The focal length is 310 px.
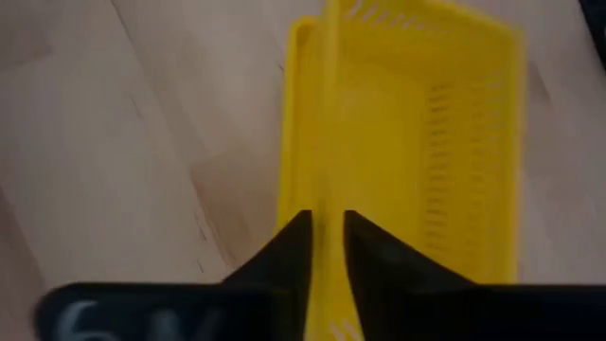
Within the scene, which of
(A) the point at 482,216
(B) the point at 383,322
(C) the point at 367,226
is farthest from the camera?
(A) the point at 482,216

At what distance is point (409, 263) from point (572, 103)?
0.28 m

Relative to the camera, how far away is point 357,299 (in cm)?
8.8

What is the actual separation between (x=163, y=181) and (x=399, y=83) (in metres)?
0.17

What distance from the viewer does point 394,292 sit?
6.2 centimetres

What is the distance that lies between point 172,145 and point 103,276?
96 millimetres

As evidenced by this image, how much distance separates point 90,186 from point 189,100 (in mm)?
85

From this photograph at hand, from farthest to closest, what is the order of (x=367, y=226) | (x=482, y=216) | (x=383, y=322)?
(x=482, y=216) → (x=367, y=226) → (x=383, y=322)

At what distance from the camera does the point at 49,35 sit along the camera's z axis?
196 millimetres

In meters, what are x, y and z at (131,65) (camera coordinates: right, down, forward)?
(-0.116, -0.072, 0.202)

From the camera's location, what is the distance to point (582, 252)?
0.24 meters

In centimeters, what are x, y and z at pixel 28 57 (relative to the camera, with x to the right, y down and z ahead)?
(-17.7, -7.4, 19.4)

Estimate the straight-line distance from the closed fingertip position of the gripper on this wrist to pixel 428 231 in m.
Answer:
0.11

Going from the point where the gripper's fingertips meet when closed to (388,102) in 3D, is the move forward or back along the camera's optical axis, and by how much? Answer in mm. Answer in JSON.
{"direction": "forward", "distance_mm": 78}

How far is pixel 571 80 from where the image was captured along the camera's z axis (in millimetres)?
246

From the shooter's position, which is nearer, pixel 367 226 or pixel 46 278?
pixel 367 226

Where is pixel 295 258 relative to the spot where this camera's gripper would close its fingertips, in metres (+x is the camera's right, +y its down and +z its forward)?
(-0.012, 0.000, -0.039)

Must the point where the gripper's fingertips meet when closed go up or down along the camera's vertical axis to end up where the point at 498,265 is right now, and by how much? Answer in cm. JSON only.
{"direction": "down", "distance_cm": 3.1}

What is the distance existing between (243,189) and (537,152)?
0.754 ft

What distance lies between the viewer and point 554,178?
9.53 inches

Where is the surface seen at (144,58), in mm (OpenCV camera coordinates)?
(-108, -77, 204)

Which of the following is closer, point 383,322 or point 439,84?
point 383,322

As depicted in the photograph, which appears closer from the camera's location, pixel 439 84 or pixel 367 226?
pixel 367 226

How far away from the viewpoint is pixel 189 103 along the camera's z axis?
0.21 m

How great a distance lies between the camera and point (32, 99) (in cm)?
19.4

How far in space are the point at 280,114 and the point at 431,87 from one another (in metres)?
0.10

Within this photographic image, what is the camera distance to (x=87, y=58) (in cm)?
19.9
